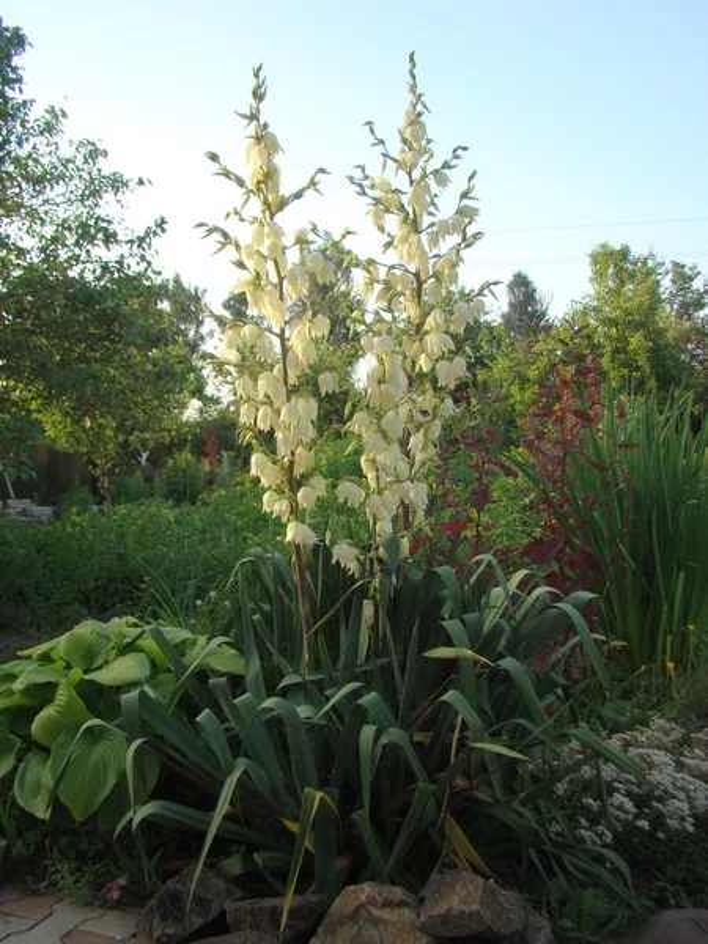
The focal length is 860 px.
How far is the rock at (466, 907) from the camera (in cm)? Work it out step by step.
Edge pixels: (420, 903), (526, 911)
Actual span ≈ 25.3 cm
Apparent span = √((526 - 420)² + (911 - 903)²) = 106 px
Distance = focal length × actual span / apparent span = 860 × 25.3 / 106 = 205.3 cm
